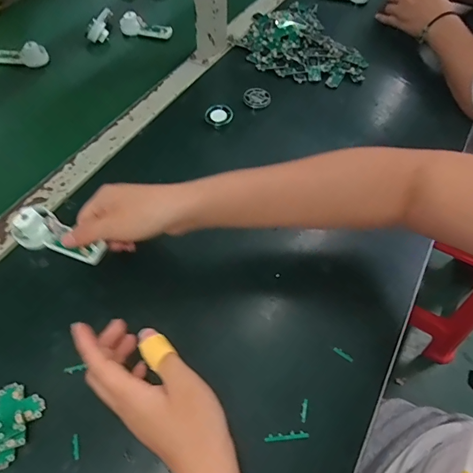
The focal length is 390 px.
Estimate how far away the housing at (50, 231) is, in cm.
35.7
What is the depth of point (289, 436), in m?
0.326
